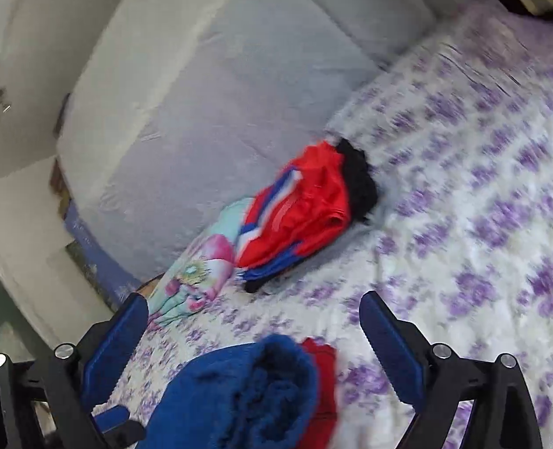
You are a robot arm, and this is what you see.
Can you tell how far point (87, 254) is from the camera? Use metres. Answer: It's 1.59m away.
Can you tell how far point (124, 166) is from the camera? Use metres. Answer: It's 1.03m away.
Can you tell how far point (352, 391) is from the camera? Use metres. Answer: It's 0.17m away.
